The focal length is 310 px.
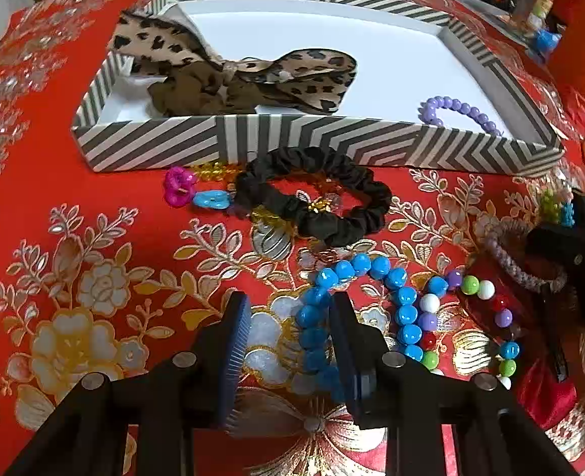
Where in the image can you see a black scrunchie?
(316, 200)

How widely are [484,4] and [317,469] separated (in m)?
0.930

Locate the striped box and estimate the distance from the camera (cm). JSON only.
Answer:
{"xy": [291, 139], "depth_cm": 14.5}

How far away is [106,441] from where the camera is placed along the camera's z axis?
0.051 metres

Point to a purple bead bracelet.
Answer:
[458, 117]

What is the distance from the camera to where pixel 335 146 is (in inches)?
6.01

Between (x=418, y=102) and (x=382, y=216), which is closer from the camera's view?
(x=382, y=216)

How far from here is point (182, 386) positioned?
7.0 centimetres

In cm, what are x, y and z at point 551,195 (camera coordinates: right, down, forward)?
(21.2, -3.1, 18.7)

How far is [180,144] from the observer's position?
0.462 ft

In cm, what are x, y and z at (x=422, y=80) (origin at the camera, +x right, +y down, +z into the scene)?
(11.4, -13.6, 22.9)

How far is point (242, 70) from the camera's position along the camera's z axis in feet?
0.516

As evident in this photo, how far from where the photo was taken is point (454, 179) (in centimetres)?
18.0

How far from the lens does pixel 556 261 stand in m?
0.129

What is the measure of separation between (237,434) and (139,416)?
2.17 inches

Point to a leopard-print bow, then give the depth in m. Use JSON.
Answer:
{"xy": [241, 79], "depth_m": 0.160}

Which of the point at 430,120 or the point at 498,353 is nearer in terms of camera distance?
the point at 498,353

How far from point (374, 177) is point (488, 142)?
7.6 cm

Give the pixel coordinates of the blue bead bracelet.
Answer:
[357, 301]

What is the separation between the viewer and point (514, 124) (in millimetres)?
215

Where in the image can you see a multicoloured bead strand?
(488,322)

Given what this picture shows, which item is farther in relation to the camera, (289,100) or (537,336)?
(289,100)

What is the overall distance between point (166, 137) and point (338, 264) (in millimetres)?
101
